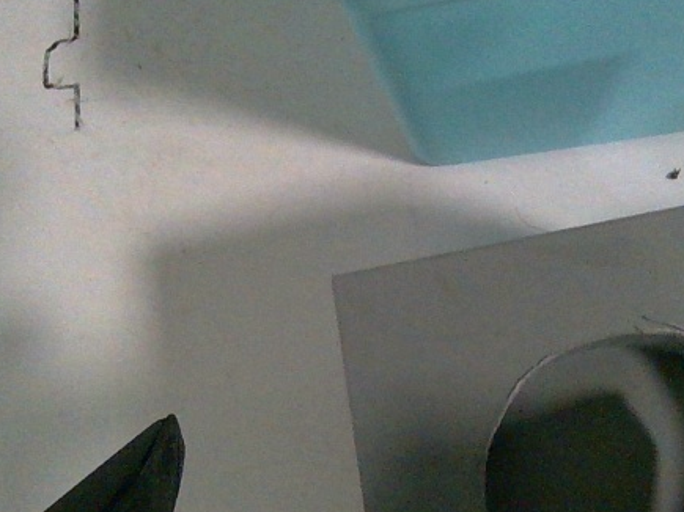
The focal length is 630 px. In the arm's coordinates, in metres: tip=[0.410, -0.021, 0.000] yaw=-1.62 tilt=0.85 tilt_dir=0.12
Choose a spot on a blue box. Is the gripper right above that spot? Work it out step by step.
Blue box: at (522, 32)
Going straight down, the gripper lands at: (422, 425)
Gap right in the picture ≈ 0.020 m
Gap up in the picture ≈ 0.075 m
Picture right, in the arm's axes = (cos(yaw), sin(yaw)) = (cos(-1.62), sin(-1.62)) = (-0.049, -0.999)
Picture up, in the arm's axes = (-sin(yaw), cos(yaw)) = (0.999, -0.049)
Move = gap right × picture right + gap up × picture up = 0.020 × (-0.049, -0.999) + 0.075 × (0.999, -0.049) = (0.074, -0.024) m
Goal = tip + move = (0.410, -0.021) + (0.074, -0.024) = (0.484, -0.045) m
Distance to move = √(0.074² + (-0.024)²) = 0.078 m
Lined up (within 0.02 m)? 0.078 ≥ 0.02, so no
